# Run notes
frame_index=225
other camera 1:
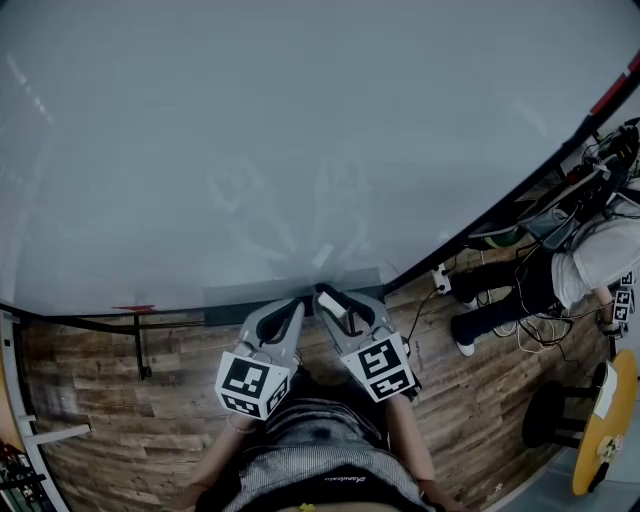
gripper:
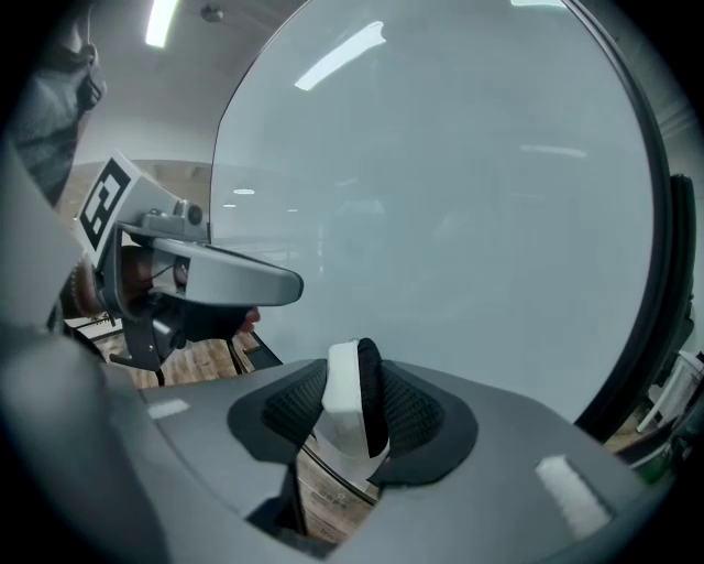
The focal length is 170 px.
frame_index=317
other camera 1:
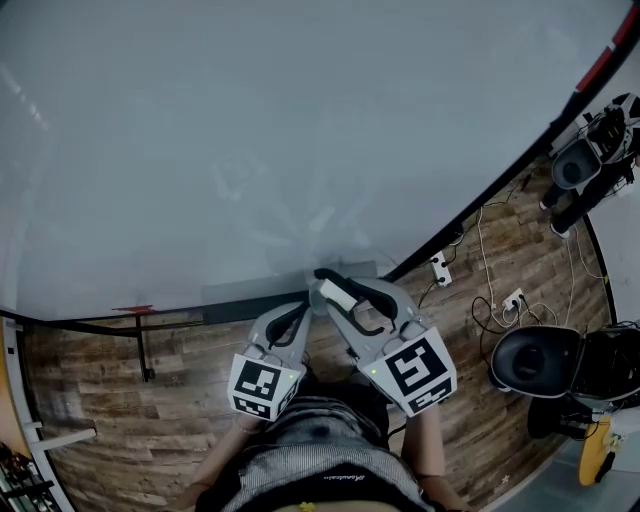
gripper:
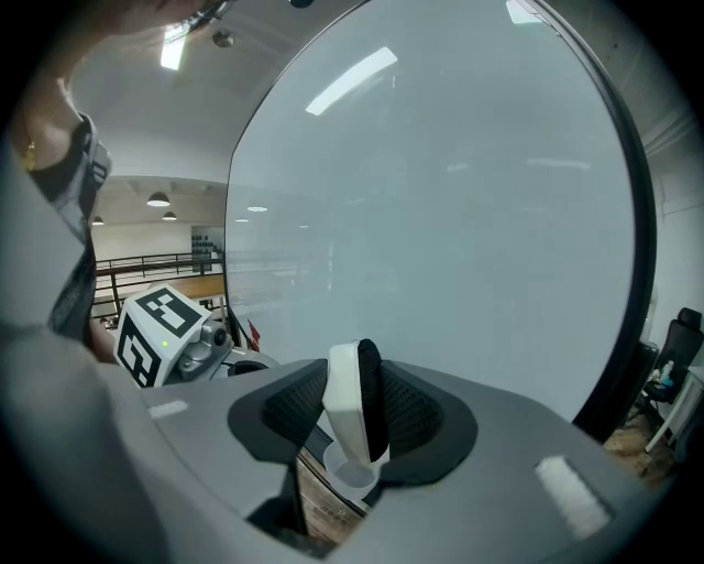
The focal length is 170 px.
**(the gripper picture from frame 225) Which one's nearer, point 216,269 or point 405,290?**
When point 216,269 and point 405,290 are compared by distance to the camera, the closer is point 216,269.

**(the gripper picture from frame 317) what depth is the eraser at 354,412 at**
The camera is separated from the eraser at 354,412 by 89 mm.

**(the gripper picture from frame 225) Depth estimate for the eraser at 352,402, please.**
The picture puts the eraser at 352,402 at a depth of 90 mm.

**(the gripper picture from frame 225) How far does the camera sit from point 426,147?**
Point 426,147 sits 88 mm from the camera.

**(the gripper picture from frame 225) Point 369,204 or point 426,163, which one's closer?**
Between point 426,163 and point 369,204, the one more in the foreground is point 426,163.

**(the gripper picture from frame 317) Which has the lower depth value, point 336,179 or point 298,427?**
Between point 298,427 and point 336,179, the nearer to the camera turns out to be point 298,427.

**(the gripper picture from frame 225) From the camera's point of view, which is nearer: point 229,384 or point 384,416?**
In the depth comparison of point 229,384 and point 384,416, the closer one is point 229,384.

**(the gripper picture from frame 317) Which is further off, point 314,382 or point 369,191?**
Of point 314,382 and point 369,191, the one farther from the camera is point 369,191.

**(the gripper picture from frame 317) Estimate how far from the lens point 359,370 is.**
The depth of point 359,370 is 99 mm.

